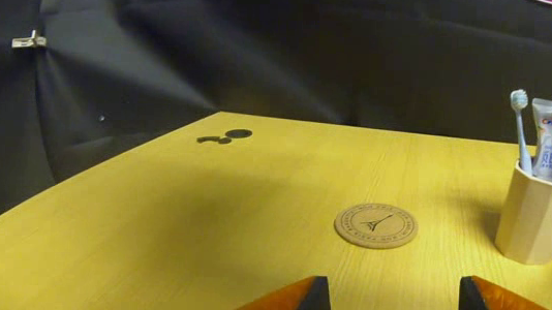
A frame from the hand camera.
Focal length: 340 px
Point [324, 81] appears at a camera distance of 0.66m.
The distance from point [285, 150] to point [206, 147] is 0.15m.
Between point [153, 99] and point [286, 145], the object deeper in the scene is point [153, 99].
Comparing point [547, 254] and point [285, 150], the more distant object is point [285, 150].
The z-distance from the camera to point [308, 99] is 0.70m.
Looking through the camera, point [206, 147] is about 0.61m away.
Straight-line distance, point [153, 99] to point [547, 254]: 0.84m.
